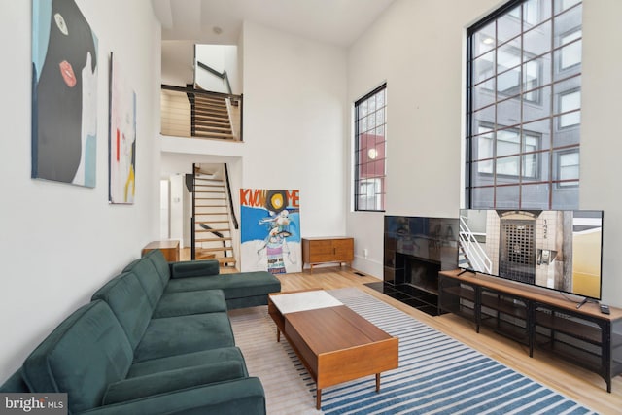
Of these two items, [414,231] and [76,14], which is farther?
[414,231]

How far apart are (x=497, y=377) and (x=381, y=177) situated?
379cm

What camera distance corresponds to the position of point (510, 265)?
286cm

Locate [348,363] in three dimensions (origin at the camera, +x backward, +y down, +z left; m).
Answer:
(-1.88, 1.06, -0.25)

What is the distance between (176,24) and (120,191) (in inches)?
169

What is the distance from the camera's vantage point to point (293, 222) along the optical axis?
19.1 feet

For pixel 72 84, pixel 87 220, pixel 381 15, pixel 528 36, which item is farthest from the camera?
pixel 381 15

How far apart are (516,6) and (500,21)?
0.72ft

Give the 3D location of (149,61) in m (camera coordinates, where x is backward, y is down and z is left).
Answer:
(-4.13, -2.18, 2.42)

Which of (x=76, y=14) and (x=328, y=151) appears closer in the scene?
(x=76, y=14)

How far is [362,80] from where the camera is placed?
233 inches

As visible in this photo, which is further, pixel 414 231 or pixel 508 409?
pixel 414 231

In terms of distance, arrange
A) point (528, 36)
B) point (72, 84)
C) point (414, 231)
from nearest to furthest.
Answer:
point (72, 84) < point (528, 36) < point (414, 231)

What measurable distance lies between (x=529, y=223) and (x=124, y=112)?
4.06 m

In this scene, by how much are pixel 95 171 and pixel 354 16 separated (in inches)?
215

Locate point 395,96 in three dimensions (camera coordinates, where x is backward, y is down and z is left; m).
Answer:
(-4.95, -1.98, -1.51)

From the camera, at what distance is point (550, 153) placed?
9.48ft

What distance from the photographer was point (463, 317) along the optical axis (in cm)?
318

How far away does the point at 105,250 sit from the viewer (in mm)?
2174

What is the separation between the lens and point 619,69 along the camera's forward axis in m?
2.32

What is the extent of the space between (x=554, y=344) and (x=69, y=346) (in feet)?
11.2

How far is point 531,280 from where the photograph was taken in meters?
2.67

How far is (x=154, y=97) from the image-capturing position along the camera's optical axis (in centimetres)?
460
